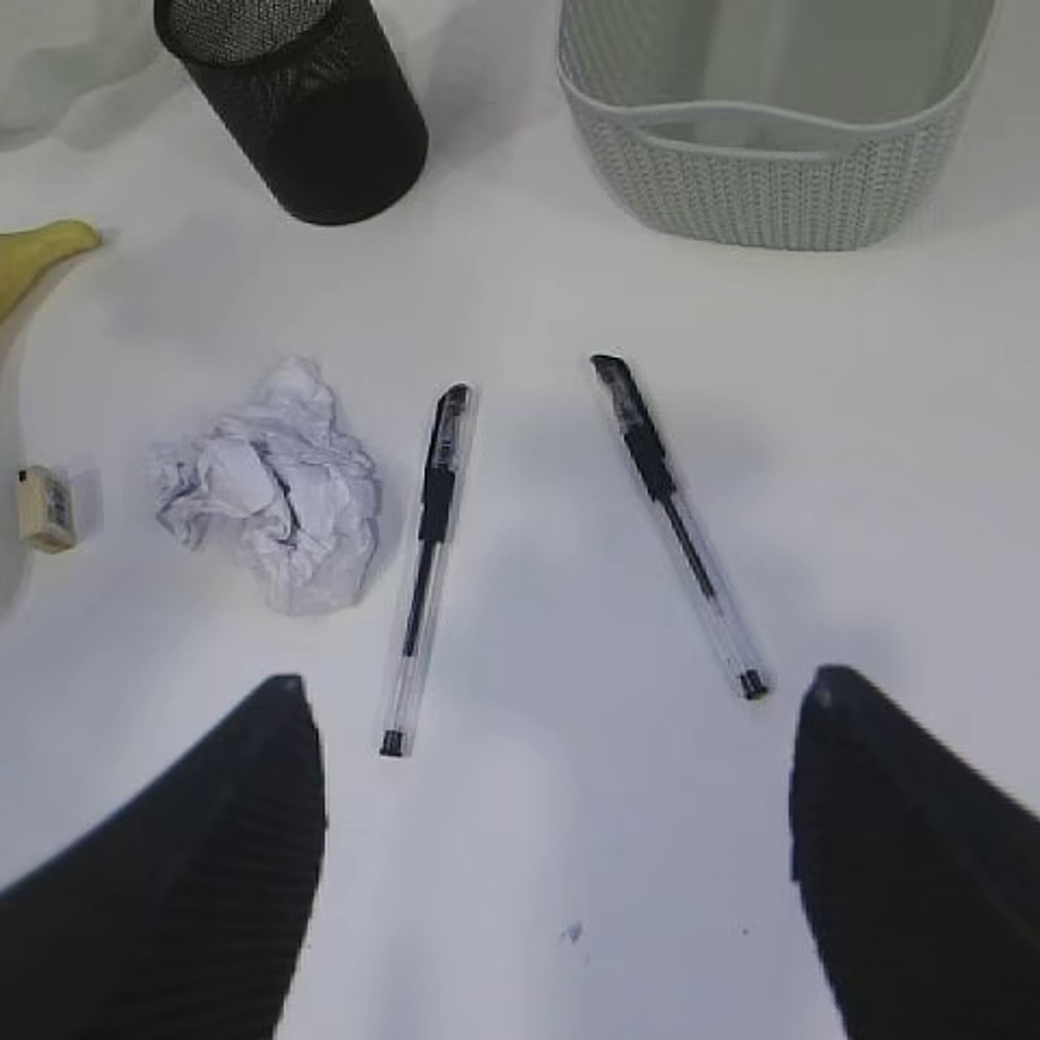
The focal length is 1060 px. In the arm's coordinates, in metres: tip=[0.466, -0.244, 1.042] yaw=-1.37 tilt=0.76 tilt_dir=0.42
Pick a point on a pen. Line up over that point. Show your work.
Pen: at (731, 640)
Going straight down, the gripper lands at: (696, 779)
Gap right in the picture: about 0.015 m
Gap up in the picture: about 0.048 m
Picture right, in the arm's axes = (cos(yaw), sin(yaw)) = (cos(-1.37), sin(-1.37)) = (0.199, -0.980)
Picture up, in the arm's axes = (-sin(yaw), cos(yaw)) = (0.980, 0.199)
Move = gap right * picture right + gap up * picture up = 0.015 * (0.199, -0.980) + 0.048 * (0.980, 0.199) = (0.050, -0.005) m
Goal = tip + move = (0.466, -0.244) + (0.050, -0.005) = (0.516, -0.249) m
Length of the move = sqrt(0.050^2 + (-0.005)^2) = 0.050 m
Already lined up (within 0.02 m)? 0.050 >= 0.02, so no
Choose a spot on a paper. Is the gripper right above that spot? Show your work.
Paper: at (278, 486)
Going straight down, the gripper lands at: (696, 779)
Gap right in the picture: about -0.150 m
Gap up in the picture: about 0.110 m
Picture right, in the arm's axes = (cos(yaw), sin(yaw)) = (cos(-1.37), sin(-1.37)) = (0.199, -0.980)
Picture up, in the arm's axes = (-sin(yaw), cos(yaw)) = (0.980, 0.199)
Move = gap right * picture right + gap up * picture up = -0.150 * (0.199, -0.980) + 0.110 * (0.980, 0.199) = (0.078, 0.169) m
Goal = tip + move = (0.466, -0.244) + (0.078, 0.169) = (0.544, -0.075) m
Length of the move = sqrt(0.078^2 + 0.169^2) = 0.186 m
Lined up (within 0.02 m)? 0.186 >= 0.02, so no
